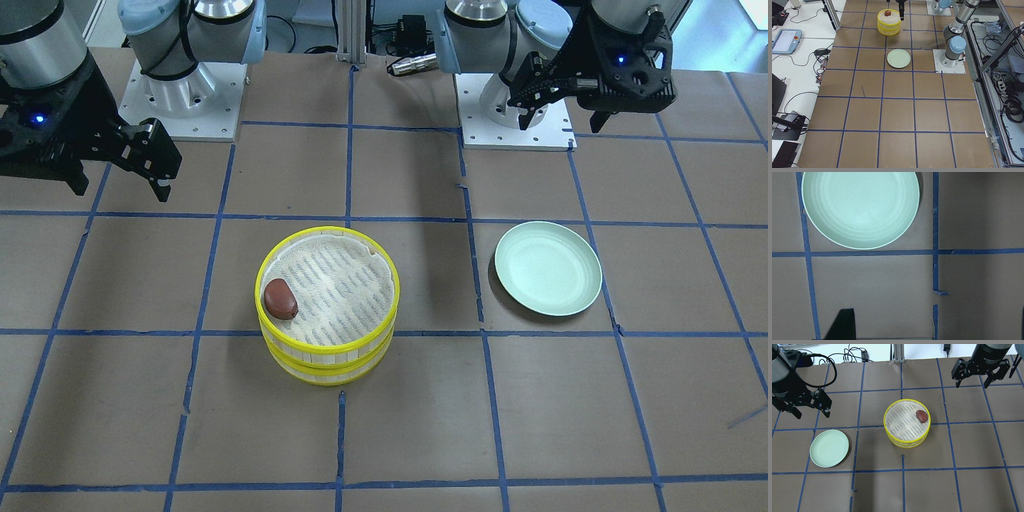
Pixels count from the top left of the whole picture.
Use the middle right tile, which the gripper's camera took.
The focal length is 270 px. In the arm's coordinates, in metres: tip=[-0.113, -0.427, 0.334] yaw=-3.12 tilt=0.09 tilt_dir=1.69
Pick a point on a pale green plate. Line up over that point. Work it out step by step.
Pale green plate: at (861, 191)
Spot straight below the gripper: (921, 209)
Offset right in the picture: about -0.105 m
Offset up in the picture: about 0.035 m
Picture right, in the arm's axes = (cos(yaw), sin(yaw)) = (cos(-3.12), sin(-3.12)) = (-1.000, -0.022)
Picture up, in the arm's axes = (-sin(yaw), cos(yaw)) = (0.022, -1.000)
Move = offset right * picture right + offset up * picture up = -0.105 * (-1.000, -0.022) + 0.035 * (0.022, -1.000) = (0.106, -0.033) m
New position = tip + move = (-0.113, -0.427) + (0.106, -0.033) = (-0.007, -0.460) m
Distance to move = sqrt(0.106^2 + (-0.033)^2) = 0.111 m
Lined up to begin with (within 0.02 m)? 0.111 >= 0.02, so no
